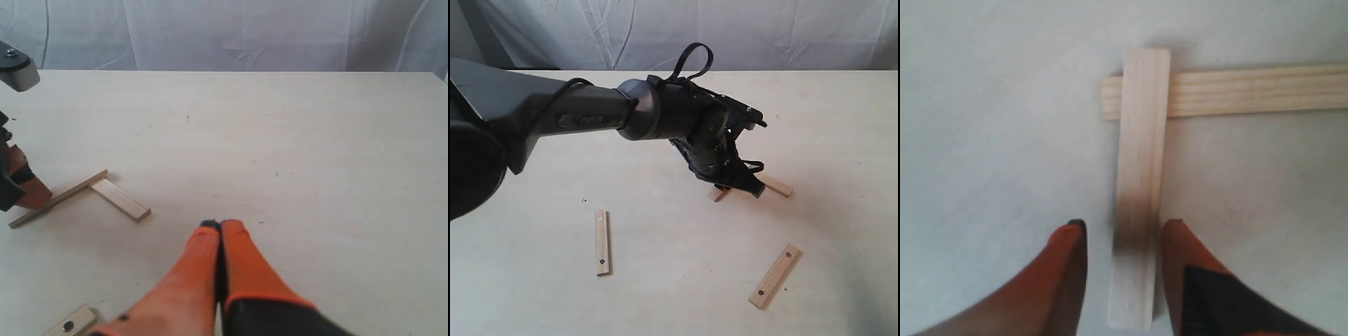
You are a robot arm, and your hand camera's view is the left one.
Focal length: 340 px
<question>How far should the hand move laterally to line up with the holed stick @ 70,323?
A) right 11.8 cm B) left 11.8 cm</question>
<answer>B)</answer>
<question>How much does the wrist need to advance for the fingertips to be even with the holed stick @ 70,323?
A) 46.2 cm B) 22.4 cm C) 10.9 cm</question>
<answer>C)</answer>
